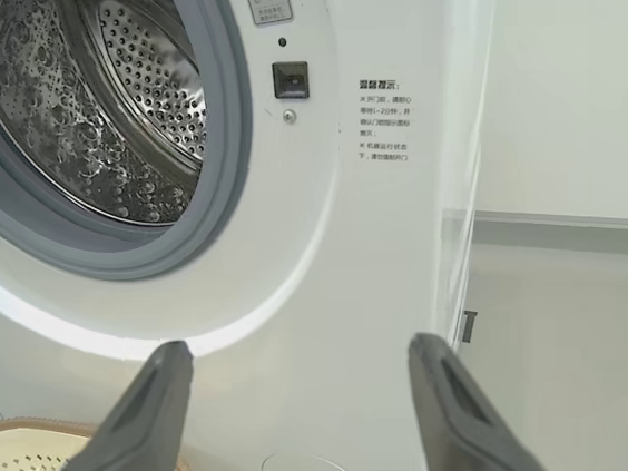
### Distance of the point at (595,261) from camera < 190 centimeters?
yep

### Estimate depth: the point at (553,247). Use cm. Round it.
roughly 102 centimeters

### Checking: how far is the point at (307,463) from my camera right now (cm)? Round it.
roughly 48 centimeters

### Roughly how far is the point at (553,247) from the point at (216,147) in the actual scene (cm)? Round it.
roughly 83 centimeters

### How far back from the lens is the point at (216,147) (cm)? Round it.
roughly 36 centimeters

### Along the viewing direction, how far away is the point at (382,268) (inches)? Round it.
roughly 14 inches

